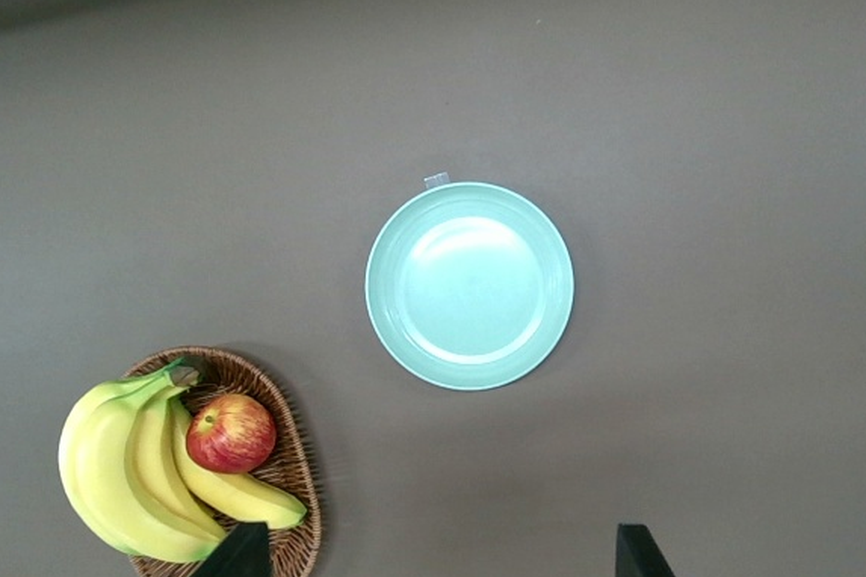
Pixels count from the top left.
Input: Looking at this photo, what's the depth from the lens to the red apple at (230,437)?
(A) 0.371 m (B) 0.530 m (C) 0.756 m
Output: B
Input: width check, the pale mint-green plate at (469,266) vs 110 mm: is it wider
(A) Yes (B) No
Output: A
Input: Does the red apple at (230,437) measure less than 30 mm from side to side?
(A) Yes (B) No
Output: B
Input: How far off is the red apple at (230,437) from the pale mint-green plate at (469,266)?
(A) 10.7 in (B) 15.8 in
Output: A
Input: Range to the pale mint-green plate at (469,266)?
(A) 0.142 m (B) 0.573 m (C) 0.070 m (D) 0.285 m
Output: B
